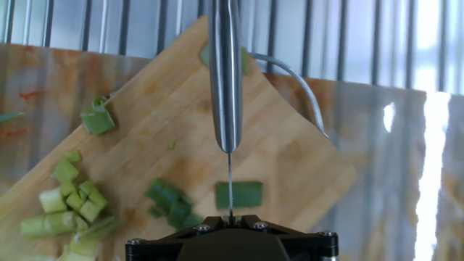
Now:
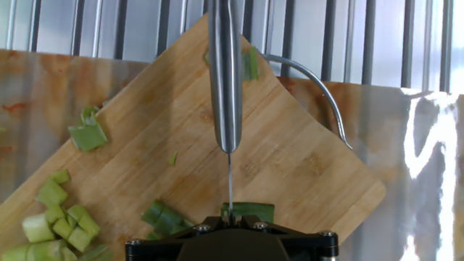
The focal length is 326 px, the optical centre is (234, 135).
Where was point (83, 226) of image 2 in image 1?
[93, 199]
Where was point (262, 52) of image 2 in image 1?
[249, 51]
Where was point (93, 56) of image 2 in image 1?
[100, 52]
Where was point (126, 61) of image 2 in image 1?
[129, 57]
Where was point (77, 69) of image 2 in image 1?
[86, 63]
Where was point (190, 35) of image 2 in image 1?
[188, 34]
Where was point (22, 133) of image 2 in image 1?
[37, 119]
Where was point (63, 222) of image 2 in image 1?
[75, 195]
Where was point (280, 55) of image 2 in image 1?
[265, 54]
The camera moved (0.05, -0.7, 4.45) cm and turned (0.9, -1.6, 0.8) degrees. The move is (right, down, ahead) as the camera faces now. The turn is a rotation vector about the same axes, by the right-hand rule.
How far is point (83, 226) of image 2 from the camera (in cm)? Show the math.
In image 1: (93, 199)
Lens distortion: small
Corrected for the turn = (93, 199) rotated by (-0.9, 1.6, -0.8) degrees = (104, 205)
Parallax in x = 104 - 83 = 21 px
Pixels from centre = 104 - 234 = -130 px
Depth = (focal length × move right - pixels from centre × move ahead) / parallax = (326 × 0.05 - (-130) × 4.45) / 21 = (16.3 - (-578.5)) / 21 = 594.8 / 21 = 28.3 cm
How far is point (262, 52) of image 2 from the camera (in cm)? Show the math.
In image 1: (249, 51)
Lens distortion: small
Corrected for the turn = (249, 51) rotated by (-0.9, 1.6, -0.8) degrees = (257, 56)
Parallax in x = 257 - 262 = -5 px, too small to triangulate
Depth by eye ≈ 32.0 cm
